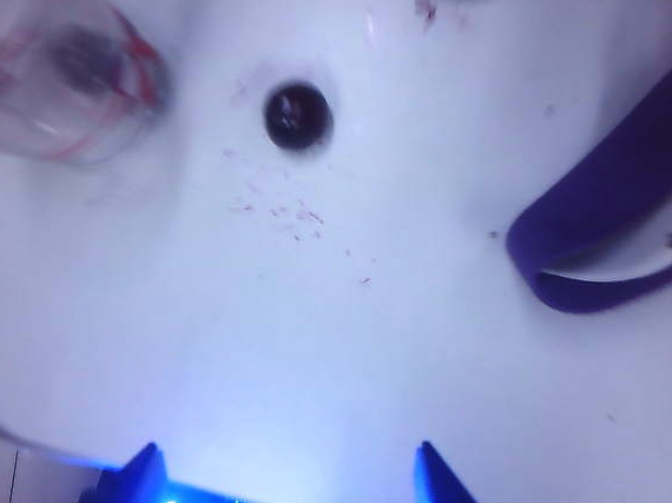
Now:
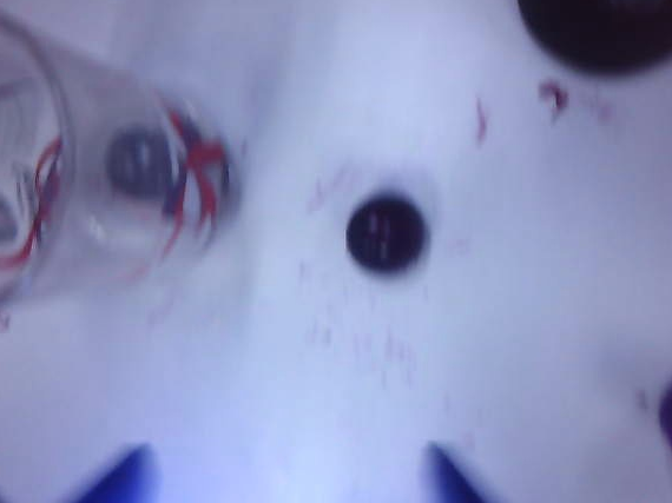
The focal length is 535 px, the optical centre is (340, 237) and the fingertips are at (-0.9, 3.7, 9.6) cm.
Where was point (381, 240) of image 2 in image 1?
[293, 118]
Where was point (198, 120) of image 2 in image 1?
[136, 27]
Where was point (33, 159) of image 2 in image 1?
out of view
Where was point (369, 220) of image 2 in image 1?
[282, 101]
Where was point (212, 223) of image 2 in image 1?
[148, 112]
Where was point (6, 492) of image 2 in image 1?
out of view
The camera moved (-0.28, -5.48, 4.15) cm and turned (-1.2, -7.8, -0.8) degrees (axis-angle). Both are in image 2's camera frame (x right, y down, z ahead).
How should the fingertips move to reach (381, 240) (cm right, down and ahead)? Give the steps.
In image 1: (293, 118)
Lens distortion: small
Without the rotation = (293, 118) rotated by (1.2, 7.8, 0.8) degrees = (368, 106)
Parallax in y = 106 - 240 = -134 px
Pixels from centre = 106 - 237 = -131 px
Depth = (focal length × move down - pixels from centre × move ahead) / parallax = (535 × (-5.48) - (-131) × 4.15) / (-134) = (-2931.8 - (-543.65)) / (-134) = -2388.15 / (-134) = 17.8 cm
Right of the camera = (x - centre x) × depth / focal length = (381 - 340) × 17.8 / 535 = 1.4 cm
Down from the camera = (y - centre y) × depth / focal length = (240 - 237) × 17.8 / 535 = 0.1 cm
From the fingertips = (right, down, depth) - fingertips = (1.4, 0.1, 17.8) - (-0.9, 3.7, 9.6) = (2.3, -3.6, 8.2) cm
Would closing now pinch that exact spot? no
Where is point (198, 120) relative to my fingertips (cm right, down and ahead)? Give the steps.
In image 1: (136, 27)
Lens distortion: small
Without the rotation = (136, 27) rotated by (1.2, 7.8, 0.8) degrees = (217, 21)
Parallax in y = 21 - 120 = -99 px
Pixels from centre = 21 - 237 = -216 px
Depth = (focal length × move down - pixels from centre × move ahead) / parallax = (535 × (-5.48) - (-216) × 4.15) / (-99) = (-2931.8 - (-896.4)) / (-99) = -2035.4 / (-99) = 20.6 cm
Right of the camera = (x - centre x) × depth / focal length = (198 - 340) × 20.6 / 535 = -5.5 cm
Down from the camera = (y - centre y) × depth / focal length = (120 - 237) × 20.6 / 535 = -4.5 cm
From the fingertips = (right, down, depth) - fingertips = (-5.5, -4.5, 20.6) - (-0.9, 3.7, 9.6) = (-4.6, -8.2, 11.0) cm
Would closing now pinch that exact spot? no
